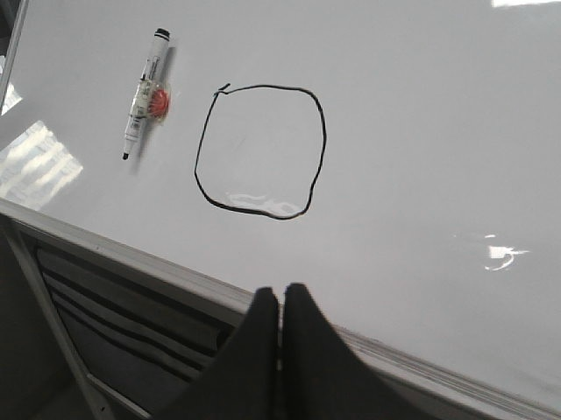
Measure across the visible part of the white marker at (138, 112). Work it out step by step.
True size ≈ 14.0 cm
Edge pixels: (125, 159), (164, 29)
Size in pixels = √((164 − 125)² + (159 − 29)²) = 136 px
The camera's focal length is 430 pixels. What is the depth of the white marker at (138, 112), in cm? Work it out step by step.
Distance = focal length × true size / size in pixels = 430 × 14.0 / 136 = 44.3 cm
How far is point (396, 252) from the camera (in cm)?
31.3
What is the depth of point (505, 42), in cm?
29.0
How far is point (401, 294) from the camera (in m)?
0.308
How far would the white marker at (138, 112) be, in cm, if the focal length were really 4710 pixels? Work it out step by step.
Distance = focal length × true size / size in pixels = 4710 × 14.0 / 136 = 484.9 cm
